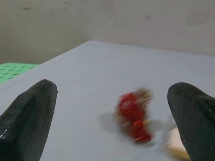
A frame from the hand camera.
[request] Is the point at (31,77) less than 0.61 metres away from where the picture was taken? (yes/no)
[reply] Yes.
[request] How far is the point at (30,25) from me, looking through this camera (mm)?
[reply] Approximately 851 millimetres.
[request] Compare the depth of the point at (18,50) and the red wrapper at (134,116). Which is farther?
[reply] The point at (18,50), by depth.
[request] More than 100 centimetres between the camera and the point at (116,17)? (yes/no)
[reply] No.
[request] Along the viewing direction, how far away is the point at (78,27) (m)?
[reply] About 0.814 metres.
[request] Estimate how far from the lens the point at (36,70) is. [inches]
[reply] About 17.3 inches from the camera.
